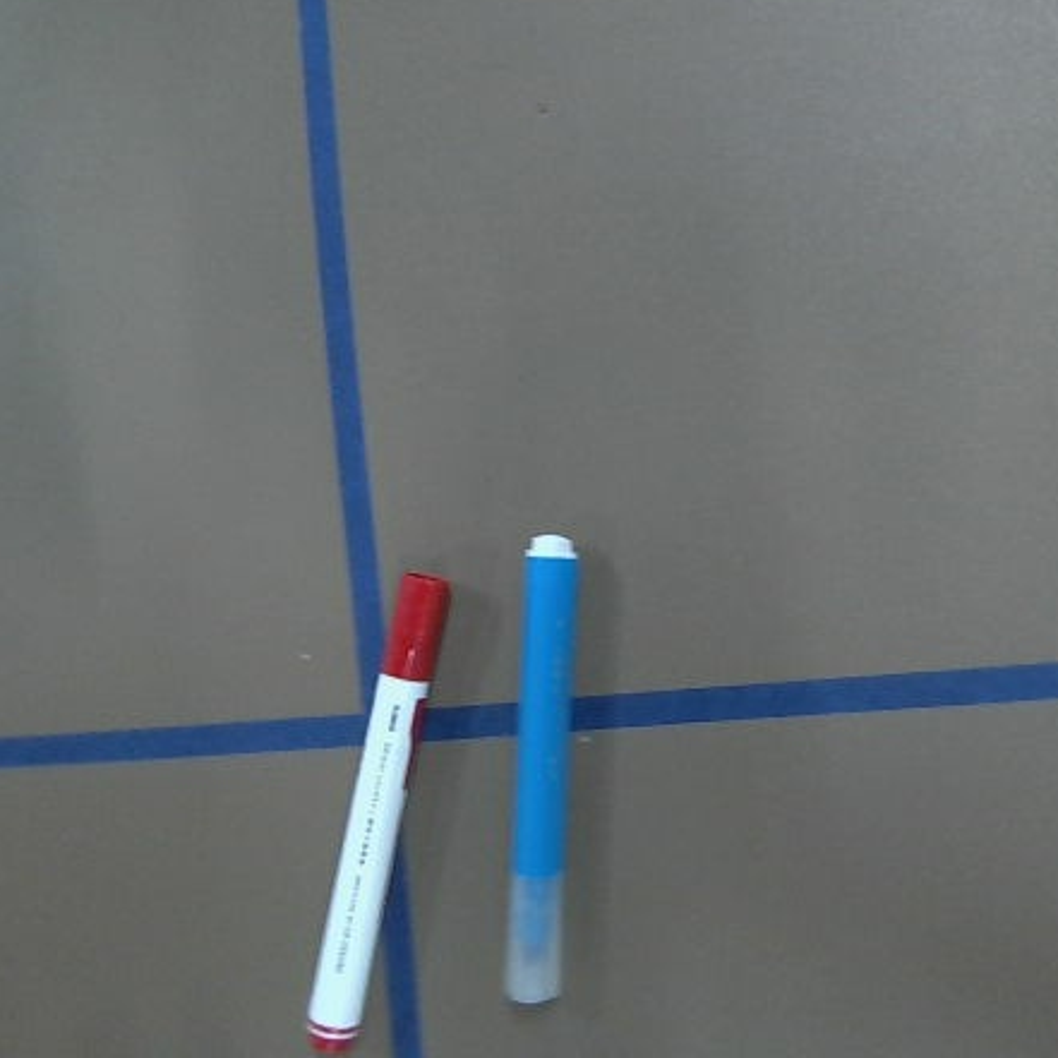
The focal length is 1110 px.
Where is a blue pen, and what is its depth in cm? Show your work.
Pixel: (533, 963)
Edges: (532, 1002), (552, 535)
Span in the image = sqrt((552 - 532)^2 + (1002 - 535)^2) = 467 px
True span ≈ 13.4 cm
Distance from the camera = focal length * true span / span in the image = 1110 * 13.4 / 467 = 31.9 cm
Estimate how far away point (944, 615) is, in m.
0.31
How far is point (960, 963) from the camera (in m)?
0.30
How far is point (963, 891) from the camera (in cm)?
30.5
